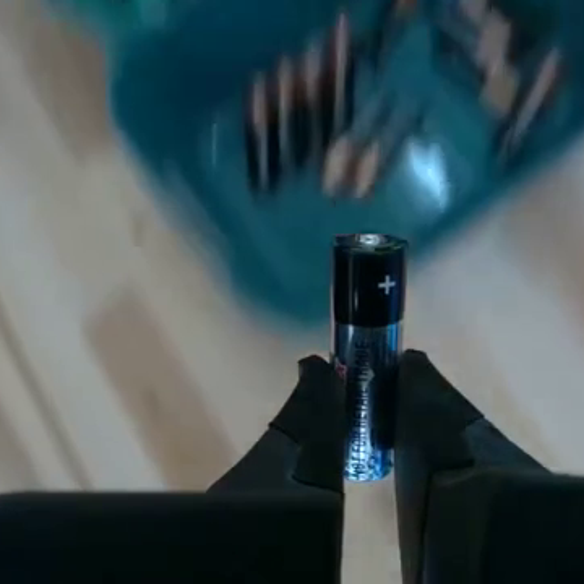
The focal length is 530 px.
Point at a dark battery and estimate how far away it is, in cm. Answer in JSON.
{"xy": [369, 349], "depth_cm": 9.5}
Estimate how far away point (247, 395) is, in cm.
27.1
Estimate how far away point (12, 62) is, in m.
0.294
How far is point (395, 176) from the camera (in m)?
0.263
